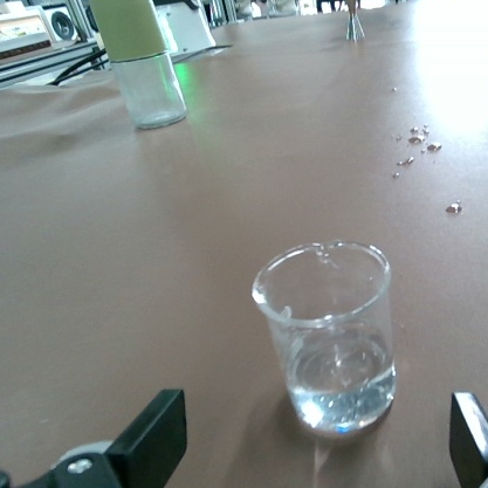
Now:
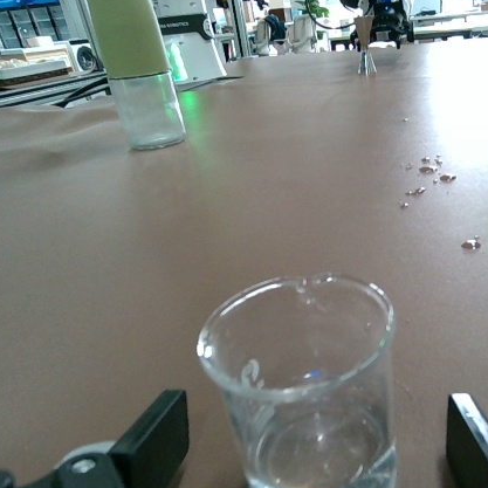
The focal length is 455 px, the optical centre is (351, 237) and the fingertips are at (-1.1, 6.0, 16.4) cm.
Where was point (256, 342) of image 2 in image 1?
[290, 293]
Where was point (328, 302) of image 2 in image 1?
[340, 261]
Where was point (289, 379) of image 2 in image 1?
[317, 315]
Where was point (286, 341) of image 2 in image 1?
[311, 292]
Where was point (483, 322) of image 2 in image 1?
[463, 273]
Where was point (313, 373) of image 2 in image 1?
[332, 312]
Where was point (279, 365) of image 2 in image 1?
[307, 309]
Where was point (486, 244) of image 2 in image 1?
[466, 207]
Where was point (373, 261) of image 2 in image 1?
[371, 227]
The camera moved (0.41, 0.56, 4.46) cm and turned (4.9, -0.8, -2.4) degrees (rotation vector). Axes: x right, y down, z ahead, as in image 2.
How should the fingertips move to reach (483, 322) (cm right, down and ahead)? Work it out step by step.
Same point in image 1: (463, 273)
Lens distortion: small, but there's too little parallax to triangulate reliably
Estimated depth ≈ 20.3 cm
Right of the camera = (x - centre x) × depth / focal length = (483 - 351) × 20.3 / 455 = 5.9 cm
Down from the camera = (y - centre y) × depth / focal length = (322 - 237) × 20.3 / 455 = 3.8 cm
Offset = (right, down, depth) - fingertips = (5.9, 3.8, 20.3) - (-1.1, 6.0, 16.4) = (7.0, -2.2, 3.9) cm
Between the fingers? no
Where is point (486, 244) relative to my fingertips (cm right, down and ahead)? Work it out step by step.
Same point in image 1: (466, 207)
Lens distortion: small
With the camera's turn undone = (466, 207) rotated by (-4.9, 0.8, 2.4) degrees = (473, 251)
Disparity in x = 473 - 486 = -13 px
Pixels from centre = 473 - 351 = 122 px
Depth = (focal length × move right - pixels from centre × move ahead) / disparity = (455 × 0.41 - 122 × 4.46) / (-13) = (186.55 - 544.12) / (-13) = -357.57 / (-13) = 27.5 cm
Right of the camera = (x - centre x) × depth / focal length = (486 - 351) × 27.5 / 455 = 8.2 cm
Down from the camera = (y - centre y) × depth / focal length = (244 - 237) × 27.5 / 455 = 0.4 cm
Offset = (right, down, depth) - fingertips = (8.2, 0.4, 27.5) - (-1.1, 6.0, 16.4) = (9.3, -5.6, 11.1) cm
Between the fingers? no
